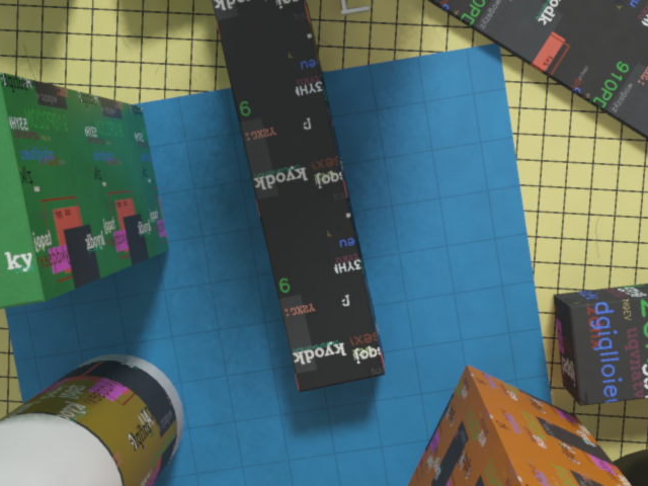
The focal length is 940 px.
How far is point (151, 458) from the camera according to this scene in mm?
398

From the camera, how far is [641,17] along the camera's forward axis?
1.404 ft

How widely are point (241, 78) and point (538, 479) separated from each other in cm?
21.0

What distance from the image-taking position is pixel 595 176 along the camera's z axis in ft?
1.457

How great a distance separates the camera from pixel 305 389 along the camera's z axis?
41.9 cm

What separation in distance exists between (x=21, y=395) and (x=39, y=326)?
36 millimetres

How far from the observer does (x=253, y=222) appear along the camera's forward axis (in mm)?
454

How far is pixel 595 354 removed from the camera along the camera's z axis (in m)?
0.411

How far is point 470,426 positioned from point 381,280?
9.4 centimetres

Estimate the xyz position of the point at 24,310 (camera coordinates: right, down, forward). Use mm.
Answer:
(-147, 33, 464)

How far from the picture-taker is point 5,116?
28.1cm

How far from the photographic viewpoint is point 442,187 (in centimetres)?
44.8

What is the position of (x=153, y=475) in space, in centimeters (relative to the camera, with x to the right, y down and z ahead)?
(-7.3, 9.9, 40.5)

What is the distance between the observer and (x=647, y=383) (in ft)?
1.349

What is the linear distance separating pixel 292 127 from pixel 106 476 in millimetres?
164

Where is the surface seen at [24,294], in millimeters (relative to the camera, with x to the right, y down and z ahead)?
(-90, 15, 285)
